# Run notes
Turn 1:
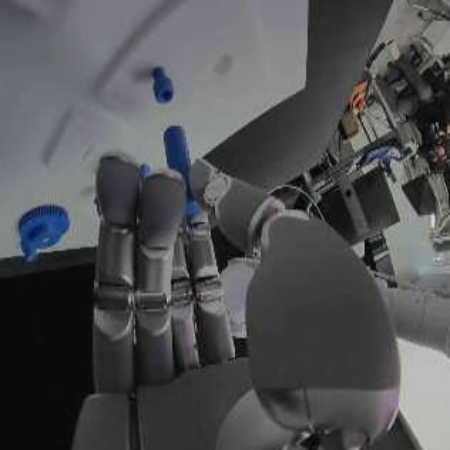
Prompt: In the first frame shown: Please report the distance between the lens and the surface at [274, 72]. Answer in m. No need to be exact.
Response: 0.17 m

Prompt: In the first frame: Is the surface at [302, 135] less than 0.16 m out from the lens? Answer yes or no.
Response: no

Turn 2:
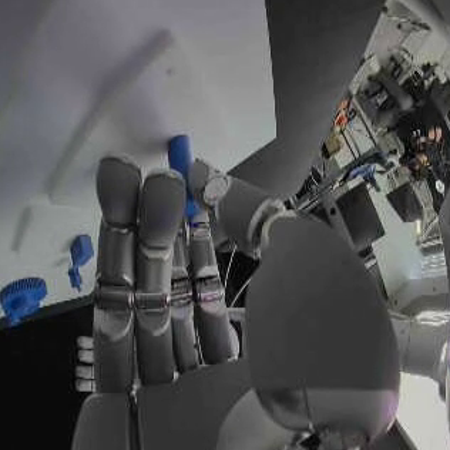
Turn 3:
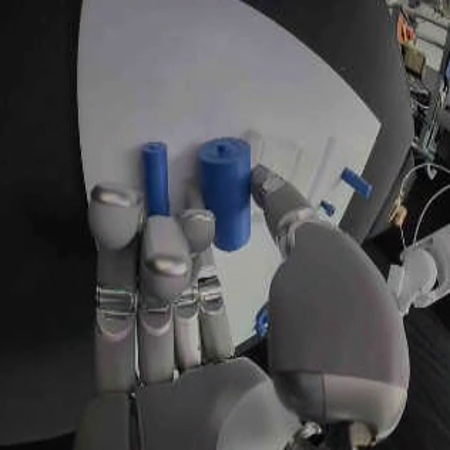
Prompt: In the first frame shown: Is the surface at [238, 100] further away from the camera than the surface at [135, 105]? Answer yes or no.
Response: yes

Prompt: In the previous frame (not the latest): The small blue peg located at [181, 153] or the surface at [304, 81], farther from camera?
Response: the surface at [304, 81]

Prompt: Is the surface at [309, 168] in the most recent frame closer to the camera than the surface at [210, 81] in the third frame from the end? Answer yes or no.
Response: no

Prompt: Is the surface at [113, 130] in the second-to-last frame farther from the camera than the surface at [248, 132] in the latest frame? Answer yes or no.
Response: no

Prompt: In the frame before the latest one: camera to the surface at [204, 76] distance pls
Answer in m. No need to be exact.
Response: 0.10 m

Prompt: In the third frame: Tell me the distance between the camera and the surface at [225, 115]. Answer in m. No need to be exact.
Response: 0.12 m

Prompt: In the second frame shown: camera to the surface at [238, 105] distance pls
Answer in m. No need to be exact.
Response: 0.14 m

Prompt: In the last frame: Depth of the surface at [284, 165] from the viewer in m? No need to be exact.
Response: 0.17 m

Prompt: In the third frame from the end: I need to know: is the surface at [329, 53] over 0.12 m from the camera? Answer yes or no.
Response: yes

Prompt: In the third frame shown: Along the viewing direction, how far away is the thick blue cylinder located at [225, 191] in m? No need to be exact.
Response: 0.12 m

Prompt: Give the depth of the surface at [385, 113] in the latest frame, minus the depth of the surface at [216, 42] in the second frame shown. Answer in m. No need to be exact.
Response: 0.15 m

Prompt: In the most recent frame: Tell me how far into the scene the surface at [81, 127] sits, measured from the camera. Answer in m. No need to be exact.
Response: 0.08 m

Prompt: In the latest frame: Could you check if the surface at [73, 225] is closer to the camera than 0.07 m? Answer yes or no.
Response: no

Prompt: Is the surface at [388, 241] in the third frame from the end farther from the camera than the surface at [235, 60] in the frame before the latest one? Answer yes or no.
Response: yes

